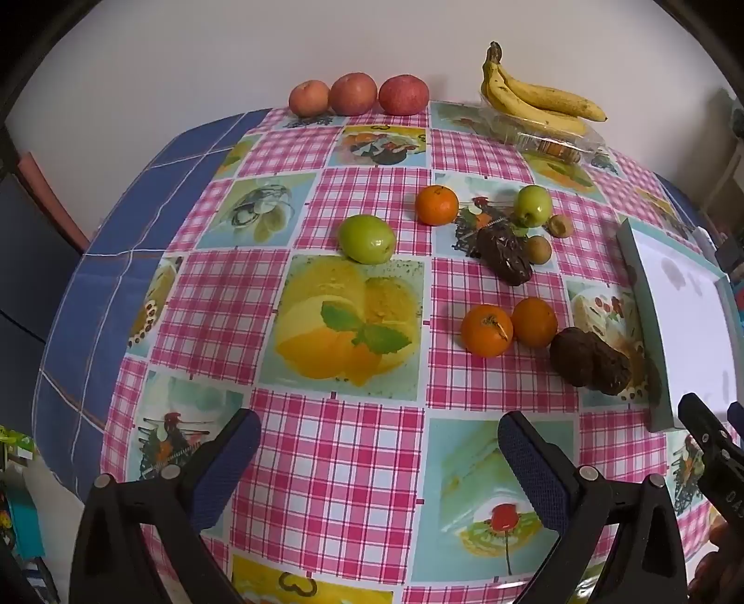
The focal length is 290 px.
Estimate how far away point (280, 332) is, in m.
0.20
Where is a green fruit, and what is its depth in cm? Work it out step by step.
Pixel: (366, 238)
Opposite edges: (336, 239), (396, 239)
Size in pixels = 396 - 336 = 60 px
True size ≈ 4.5 cm
Depth = focal length × true size / size in pixels = 290 × 4.5 / 60 = 21.8 cm
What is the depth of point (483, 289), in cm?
21.2
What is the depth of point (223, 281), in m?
0.23
